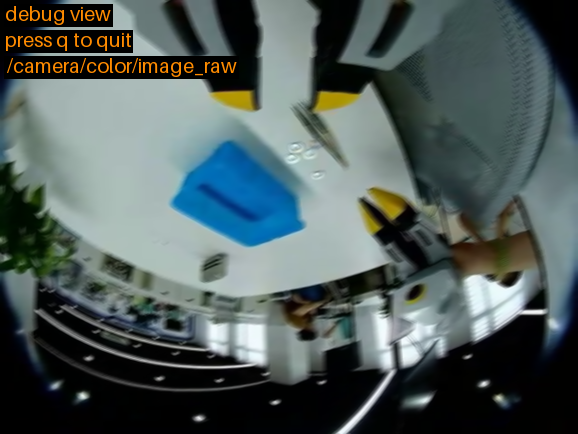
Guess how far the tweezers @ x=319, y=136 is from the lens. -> 215 millimetres.
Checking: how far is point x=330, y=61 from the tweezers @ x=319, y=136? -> 163 millimetres.
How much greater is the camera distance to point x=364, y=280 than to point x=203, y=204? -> 2203 millimetres.
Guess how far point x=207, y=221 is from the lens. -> 270 millimetres.
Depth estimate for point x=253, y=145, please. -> 224 millimetres.
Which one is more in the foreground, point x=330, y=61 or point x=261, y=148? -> Point x=330, y=61.
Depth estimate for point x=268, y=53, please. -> 136 millimetres.
